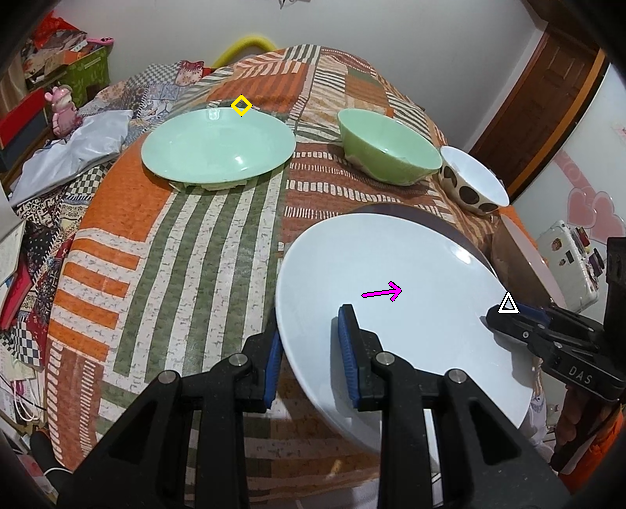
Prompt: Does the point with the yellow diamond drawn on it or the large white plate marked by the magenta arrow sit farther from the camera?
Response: the point with the yellow diamond drawn on it

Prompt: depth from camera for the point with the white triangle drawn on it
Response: 155 mm

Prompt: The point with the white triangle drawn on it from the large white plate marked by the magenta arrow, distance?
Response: 113 mm

